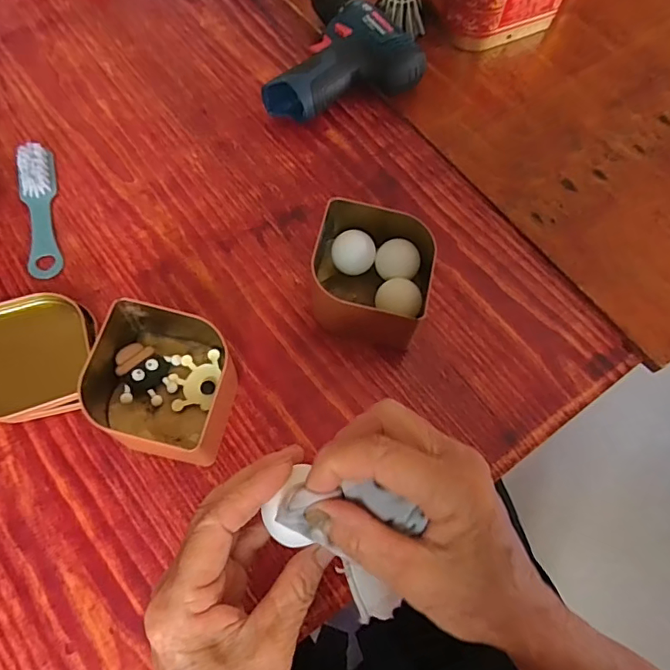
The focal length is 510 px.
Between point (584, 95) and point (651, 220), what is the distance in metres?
0.166

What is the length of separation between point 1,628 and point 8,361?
0.190 m

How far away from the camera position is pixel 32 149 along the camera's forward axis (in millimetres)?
490

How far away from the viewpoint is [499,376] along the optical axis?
1.422 ft

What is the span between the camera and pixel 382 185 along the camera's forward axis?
510mm

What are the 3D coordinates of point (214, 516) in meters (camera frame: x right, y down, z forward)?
(-0.053, 0.080, 0.223)

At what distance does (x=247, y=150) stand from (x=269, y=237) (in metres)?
0.107

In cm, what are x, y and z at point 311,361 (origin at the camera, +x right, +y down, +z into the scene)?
(-2.0, 2.3, 43.1)

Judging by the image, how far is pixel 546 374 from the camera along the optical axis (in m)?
0.436

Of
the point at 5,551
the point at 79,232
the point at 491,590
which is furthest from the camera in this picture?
the point at 79,232

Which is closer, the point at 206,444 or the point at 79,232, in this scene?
the point at 206,444

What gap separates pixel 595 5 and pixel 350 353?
21.51 inches

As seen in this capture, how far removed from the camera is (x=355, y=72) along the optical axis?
52.1 centimetres

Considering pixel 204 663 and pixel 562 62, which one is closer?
pixel 204 663

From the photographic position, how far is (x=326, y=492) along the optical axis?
22.2 centimetres

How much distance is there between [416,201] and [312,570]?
374mm

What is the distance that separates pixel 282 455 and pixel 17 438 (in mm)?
265

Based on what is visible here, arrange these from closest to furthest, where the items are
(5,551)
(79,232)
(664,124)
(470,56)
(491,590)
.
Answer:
(491,590) < (5,551) < (79,232) < (664,124) < (470,56)

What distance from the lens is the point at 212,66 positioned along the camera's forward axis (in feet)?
1.862

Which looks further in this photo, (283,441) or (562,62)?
(562,62)

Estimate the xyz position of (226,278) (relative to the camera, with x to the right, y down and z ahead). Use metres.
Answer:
(-0.098, -0.051, 0.458)

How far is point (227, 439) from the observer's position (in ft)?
1.313

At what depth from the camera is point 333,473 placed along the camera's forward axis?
0.217 m
